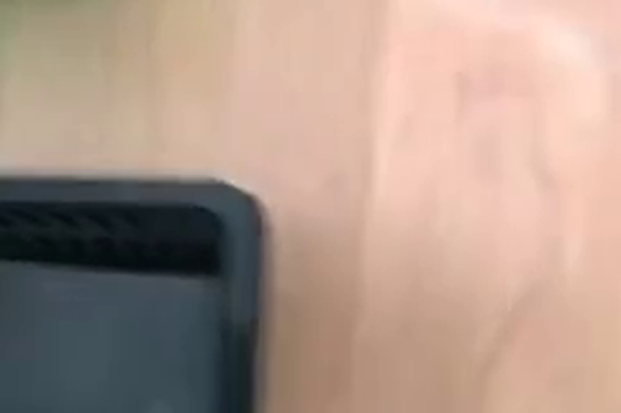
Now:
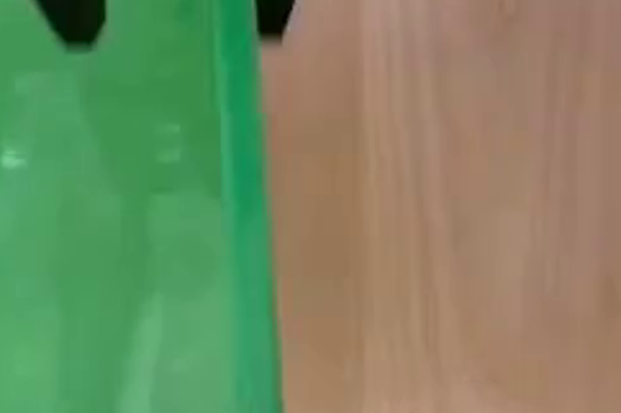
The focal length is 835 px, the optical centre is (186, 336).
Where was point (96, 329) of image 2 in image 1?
out of view
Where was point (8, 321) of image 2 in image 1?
out of view
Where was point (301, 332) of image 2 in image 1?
out of view
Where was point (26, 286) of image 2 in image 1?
out of view
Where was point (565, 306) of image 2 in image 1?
out of view
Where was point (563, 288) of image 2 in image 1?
out of view
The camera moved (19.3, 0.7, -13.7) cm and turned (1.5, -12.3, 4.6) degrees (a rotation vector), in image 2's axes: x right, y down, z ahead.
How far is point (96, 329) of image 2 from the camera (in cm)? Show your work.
In image 1: out of view, so can't triangulate
Depth ~ 17.2 cm
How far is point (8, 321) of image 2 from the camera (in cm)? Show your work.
In image 1: out of view, so can't triangulate
Depth ~ 17.7 cm
